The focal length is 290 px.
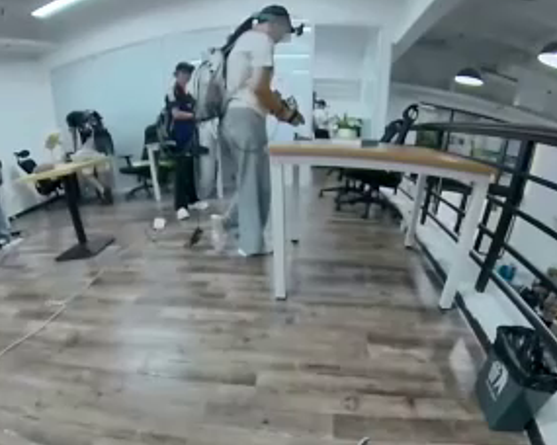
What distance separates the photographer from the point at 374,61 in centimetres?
448.6

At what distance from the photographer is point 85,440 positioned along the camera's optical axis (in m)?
0.705

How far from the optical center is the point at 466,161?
132.3cm

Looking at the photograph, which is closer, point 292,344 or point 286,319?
point 292,344

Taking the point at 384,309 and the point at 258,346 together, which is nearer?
the point at 258,346

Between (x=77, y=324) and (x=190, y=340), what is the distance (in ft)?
2.265

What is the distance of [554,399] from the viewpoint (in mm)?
698

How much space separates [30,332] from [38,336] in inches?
3.76

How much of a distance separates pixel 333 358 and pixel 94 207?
13.507 feet

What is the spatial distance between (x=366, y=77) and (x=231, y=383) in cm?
562.4

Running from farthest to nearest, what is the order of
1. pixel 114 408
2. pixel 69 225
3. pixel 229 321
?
pixel 69 225 → pixel 229 321 → pixel 114 408

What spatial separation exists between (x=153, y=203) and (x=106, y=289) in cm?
231.2

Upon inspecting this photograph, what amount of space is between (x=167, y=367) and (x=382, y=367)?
87.7 centimetres

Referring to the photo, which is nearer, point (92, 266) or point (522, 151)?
point (522, 151)

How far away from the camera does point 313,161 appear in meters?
1.286

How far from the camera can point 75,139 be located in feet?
12.832

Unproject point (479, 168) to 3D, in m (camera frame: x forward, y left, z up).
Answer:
(1.178, -0.846, 0.284)

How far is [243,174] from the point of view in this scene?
1933 mm

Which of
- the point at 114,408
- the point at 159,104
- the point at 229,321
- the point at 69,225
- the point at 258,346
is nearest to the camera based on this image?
the point at 114,408

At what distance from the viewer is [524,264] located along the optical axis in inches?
43.24

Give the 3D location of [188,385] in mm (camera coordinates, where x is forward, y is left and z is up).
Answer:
(953, 347, -579)

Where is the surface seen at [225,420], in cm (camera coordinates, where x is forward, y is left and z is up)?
(80.0, 18.5, -62.5)

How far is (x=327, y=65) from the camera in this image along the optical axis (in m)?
5.790
